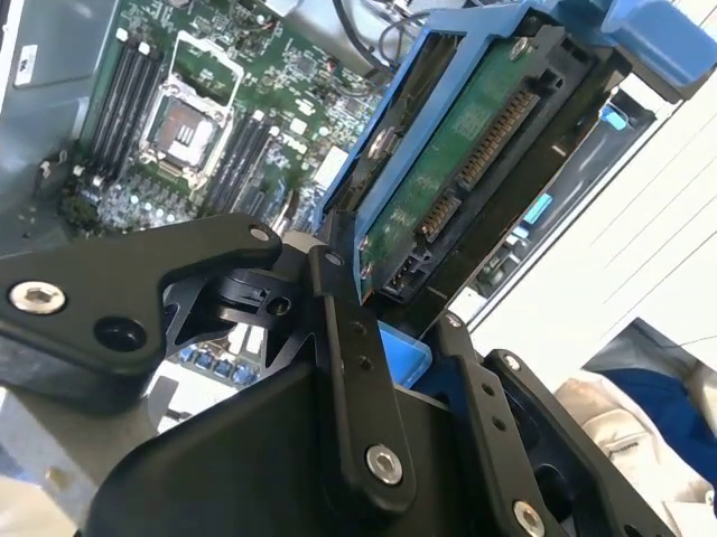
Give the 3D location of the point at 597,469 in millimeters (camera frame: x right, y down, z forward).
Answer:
(50, 42, 90)

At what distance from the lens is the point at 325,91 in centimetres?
44.7

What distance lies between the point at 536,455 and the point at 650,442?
3.232ft

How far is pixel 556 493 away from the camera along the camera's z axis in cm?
9.4

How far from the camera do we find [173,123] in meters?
0.457

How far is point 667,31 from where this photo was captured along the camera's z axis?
84 millimetres

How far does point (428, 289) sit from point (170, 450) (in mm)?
77

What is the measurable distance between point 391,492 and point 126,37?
47.8 cm

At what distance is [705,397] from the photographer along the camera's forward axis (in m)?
1.049

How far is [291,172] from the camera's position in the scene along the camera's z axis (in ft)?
1.593

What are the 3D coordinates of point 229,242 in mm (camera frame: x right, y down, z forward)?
(-29, -5, 100)

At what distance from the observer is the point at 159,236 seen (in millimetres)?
90

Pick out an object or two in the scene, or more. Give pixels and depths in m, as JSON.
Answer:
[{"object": "disk", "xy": [472, 156], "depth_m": 0.109}]

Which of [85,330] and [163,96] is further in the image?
[163,96]

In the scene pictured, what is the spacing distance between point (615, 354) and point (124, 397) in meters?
1.197

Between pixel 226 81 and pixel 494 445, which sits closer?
pixel 494 445

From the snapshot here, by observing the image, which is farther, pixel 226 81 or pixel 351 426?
pixel 226 81

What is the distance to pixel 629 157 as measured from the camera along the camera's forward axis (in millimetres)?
326
